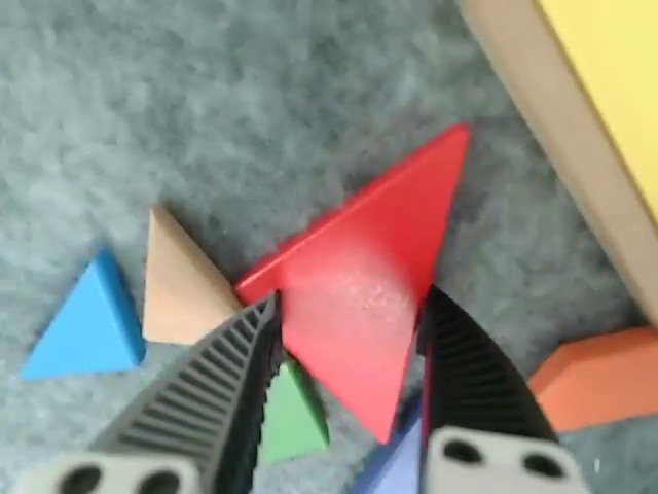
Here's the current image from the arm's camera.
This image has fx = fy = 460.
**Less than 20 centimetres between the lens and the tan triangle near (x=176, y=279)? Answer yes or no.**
yes

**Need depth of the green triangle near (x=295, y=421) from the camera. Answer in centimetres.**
Maybe 13.1 centimetres.

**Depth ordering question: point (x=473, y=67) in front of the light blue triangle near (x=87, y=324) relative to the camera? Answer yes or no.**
yes

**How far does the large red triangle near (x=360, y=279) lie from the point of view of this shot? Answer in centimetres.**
About 11.7 centimetres.

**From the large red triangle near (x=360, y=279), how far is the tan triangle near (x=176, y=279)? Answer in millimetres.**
approx 46 millimetres

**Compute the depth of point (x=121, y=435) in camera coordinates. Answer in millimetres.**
79 millimetres from the camera.

